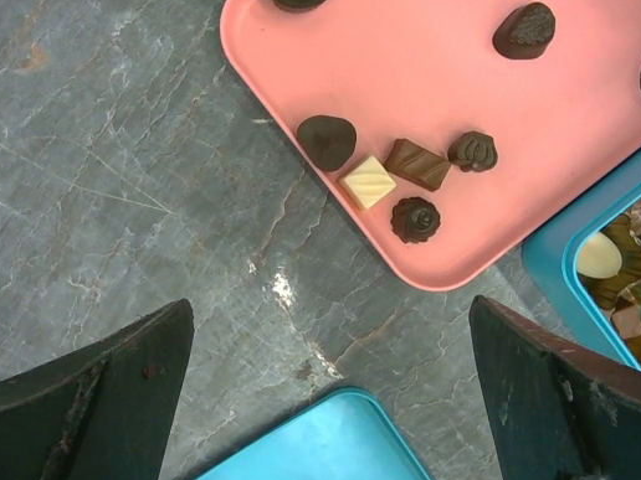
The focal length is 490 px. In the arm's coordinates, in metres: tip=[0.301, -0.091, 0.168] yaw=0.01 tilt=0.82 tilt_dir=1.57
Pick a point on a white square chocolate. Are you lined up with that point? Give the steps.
White square chocolate: pixel (369, 181)
Where the gripper would land, going straight down: (332, 262)
Error right in the image: about 0.022 m
Error up in the image: about 0.049 m
Image right, in the arm's axes = (cos(yaw), sin(yaw)) = (cos(0.01), sin(0.01)) = (1.000, 0.010)
Image up, in the arm's axes = (-sin(yaw), cos(yaw)) = (-0.010, 1.000)
Move = error right * image right + error up * image up = 0.022 * (1.000, 0.010) + 0.049 * (-0.010, 1.000) = (0.022, 0.049) m
Goal = tip + move = (0.301, -0.091) + (0.022, 0.049) = (0.323, -0.042) m
Distance to move = sqrt(0.022^2 + 0.049^2) = 0.054 m
Lined up (within 0.02 m)? 0.054 >= 0.02, so no
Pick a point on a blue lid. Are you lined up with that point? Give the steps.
Blue lid: pixel (333, 476)
Where the gripper would land, going straight down: (332, 262)
Error right in the image: about 0.000 m
Error up in the image: about -0.142 m
Image right, in the arm's axes = (cos(yaw), sin(yaw)) = (cos(0.01), sin(0.01)) = (1.000, 0.010)
Image up, in the arm's axes = (-sin(yaw), cos(yaw)) = (-0.010, 1.000)
Move = error right * image right + error up * image up = 0.000 * (1.000, 0.010) + (-0.142) * (-0.010, 1.000) = (0.001, -0.142) m
Goal = tip + move = (0.301, -0.091) + (0.001, -0.142) = (0.302, -0.233) m
Distance to move = sqrt(0.001^2 + (-0.142)^2) = 0.142 m
Lined up (within 0.02 m)? 0.142 >= 0.02, so no
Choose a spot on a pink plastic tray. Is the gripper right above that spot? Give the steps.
Pink plastic tray: pixel (394, 57)
Where the gripper would land, going straight down: (332, 262)
Error right in the image: about 0.038 m
Error up in the image: about 0.125 m
Image right, in the arm's axes = (cos(yaw), sin(yaw)) = (cos(0.01), sin(0.01)) = (1.000, 0.010)
Image up, in the arm's axes = (-sin(yaw), cos(yaw)) = (-0.010, 1.000)
Move = error right * image right + error up * image up = 0.038 * (1.000, 0.010) + 0.125 * (-0.010, 1.000) = (0.037, 0.125) m
Goal = tip + move = (0.301, -0.091) + (0.037, 0.125) = (0.338, 0.034) m
Distance to move = sqrt(0.037^2 + 0.125^2) = 0.130 m
Lined up (within 0.02 m)? 0.130 >= 0.02, so no
